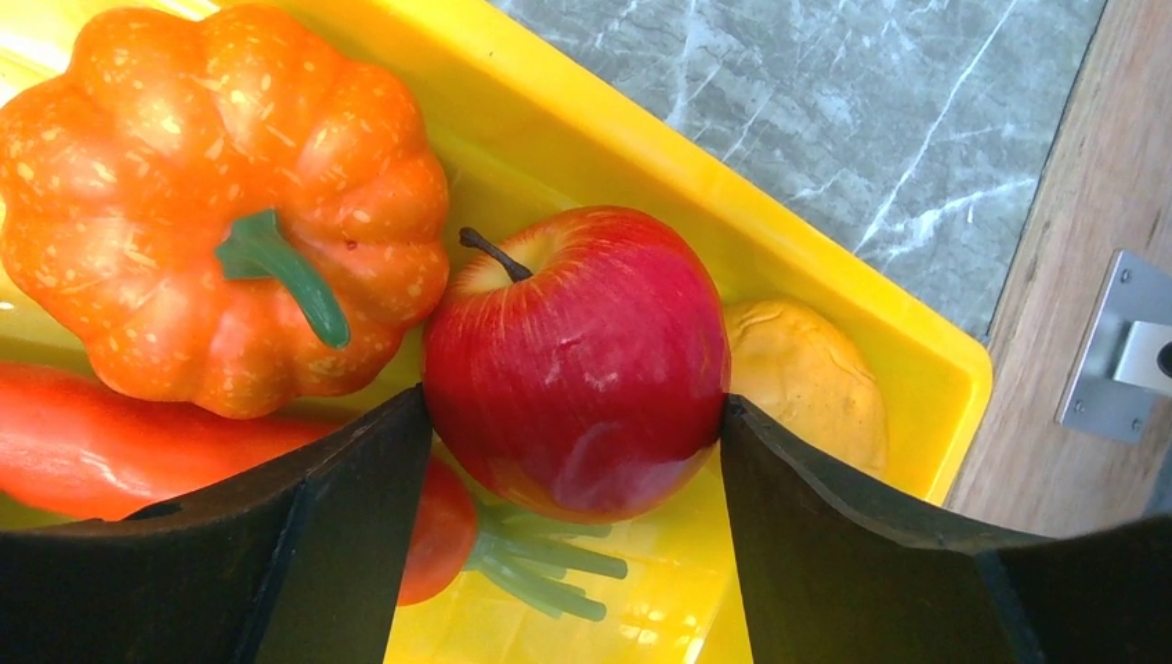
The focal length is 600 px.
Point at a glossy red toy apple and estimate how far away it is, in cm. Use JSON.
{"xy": [581, 332], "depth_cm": 11.7}
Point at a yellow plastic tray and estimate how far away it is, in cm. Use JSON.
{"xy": [919, 346], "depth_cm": 18.4}
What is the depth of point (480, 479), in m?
0.136
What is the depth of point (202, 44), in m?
0.103
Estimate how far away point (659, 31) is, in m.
0.195
